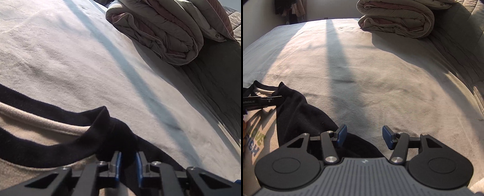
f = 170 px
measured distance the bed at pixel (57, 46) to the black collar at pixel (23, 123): 7in
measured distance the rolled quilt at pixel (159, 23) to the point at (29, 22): 24in
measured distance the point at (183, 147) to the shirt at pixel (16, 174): 10in
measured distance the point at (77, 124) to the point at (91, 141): 1in
